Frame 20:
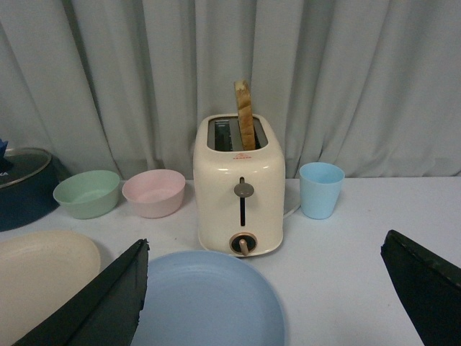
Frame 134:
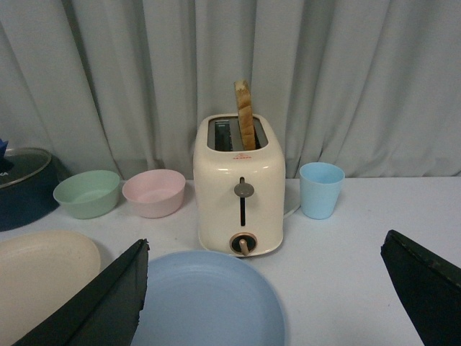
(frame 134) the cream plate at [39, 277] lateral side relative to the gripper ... Left.
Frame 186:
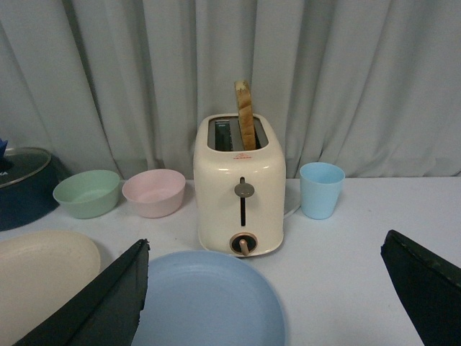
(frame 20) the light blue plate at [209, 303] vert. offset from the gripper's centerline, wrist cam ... 25.3 cm down.
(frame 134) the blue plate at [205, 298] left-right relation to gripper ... Left.
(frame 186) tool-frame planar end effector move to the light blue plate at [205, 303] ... 4.1 cm left; 25.3 cm down.
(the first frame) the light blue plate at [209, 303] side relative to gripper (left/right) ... Left.
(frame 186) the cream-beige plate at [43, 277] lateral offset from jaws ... 27.8 cm left.
